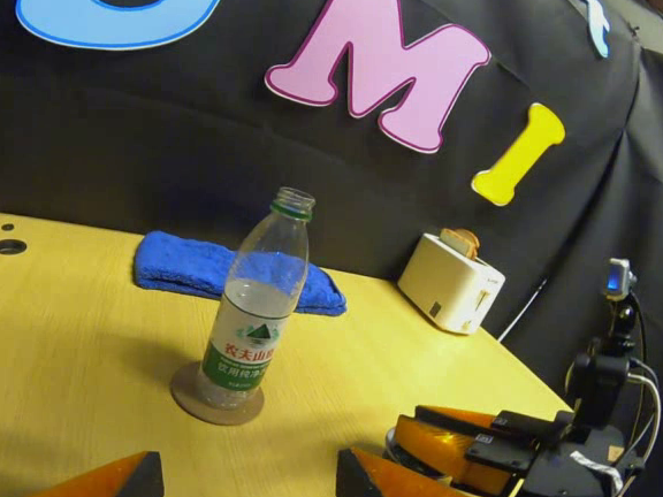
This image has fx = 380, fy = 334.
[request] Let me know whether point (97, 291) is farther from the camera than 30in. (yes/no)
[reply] no
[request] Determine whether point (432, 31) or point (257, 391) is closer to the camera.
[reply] Point (257, 391) is closer to the camera.
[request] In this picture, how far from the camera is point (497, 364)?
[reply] Estimated at 25.8in.
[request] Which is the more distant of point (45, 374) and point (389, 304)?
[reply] Looks like point (389, 304).
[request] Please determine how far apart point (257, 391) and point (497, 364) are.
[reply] My estimate is 20.7in.
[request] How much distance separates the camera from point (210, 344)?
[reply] Somewhere near 11.3in.
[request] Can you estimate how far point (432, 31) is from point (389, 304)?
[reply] I'd say 22.9in.
